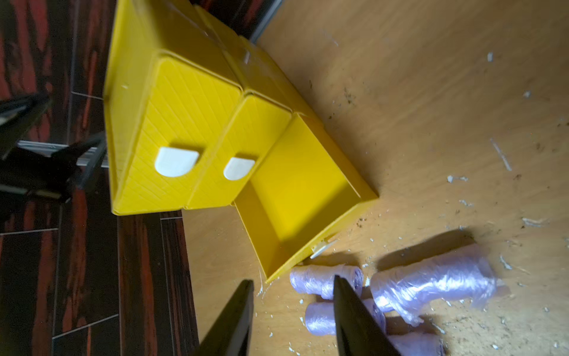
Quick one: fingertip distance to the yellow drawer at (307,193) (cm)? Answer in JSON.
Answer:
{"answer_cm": 22.9}
